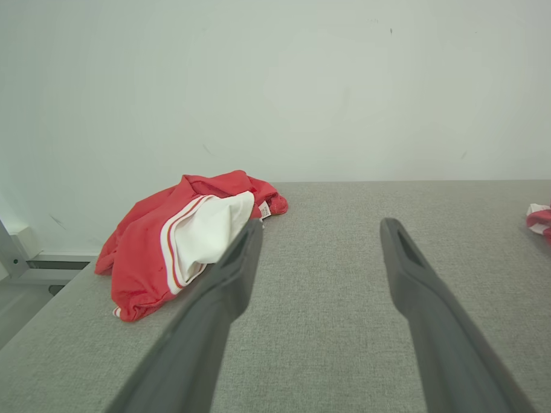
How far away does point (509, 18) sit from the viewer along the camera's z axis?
0.50 m

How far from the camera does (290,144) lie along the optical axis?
2.202 ft

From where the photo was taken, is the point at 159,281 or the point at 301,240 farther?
the point at 301,240

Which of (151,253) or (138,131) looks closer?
(151,253)

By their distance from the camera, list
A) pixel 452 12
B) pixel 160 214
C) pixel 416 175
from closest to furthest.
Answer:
pixel 160 214
pixel 452 12
pixel 416 175

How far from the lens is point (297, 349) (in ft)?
0.74

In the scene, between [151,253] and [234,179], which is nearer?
[151,253]

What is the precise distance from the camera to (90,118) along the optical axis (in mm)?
721

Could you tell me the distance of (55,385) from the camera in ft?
0.77

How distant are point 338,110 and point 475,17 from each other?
0.31 m

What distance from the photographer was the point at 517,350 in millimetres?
192

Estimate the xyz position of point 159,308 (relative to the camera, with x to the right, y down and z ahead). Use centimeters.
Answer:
(-10.7, 9.5, 28.4)

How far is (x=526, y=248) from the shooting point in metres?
0.28

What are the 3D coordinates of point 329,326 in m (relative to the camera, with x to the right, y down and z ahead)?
(0.045, 0.101, 0.238)

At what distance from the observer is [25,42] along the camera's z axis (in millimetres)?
675

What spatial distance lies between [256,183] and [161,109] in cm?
35.9

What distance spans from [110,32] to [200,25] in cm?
18.8

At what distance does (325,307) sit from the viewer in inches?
10.05

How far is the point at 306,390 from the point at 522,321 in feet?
0.61

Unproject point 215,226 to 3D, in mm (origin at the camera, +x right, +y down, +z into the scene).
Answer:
(-61, 21, 316)

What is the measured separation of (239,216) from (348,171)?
16.03 inches

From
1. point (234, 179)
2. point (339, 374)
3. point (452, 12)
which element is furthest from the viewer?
point (452, 12)

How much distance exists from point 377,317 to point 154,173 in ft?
2.16
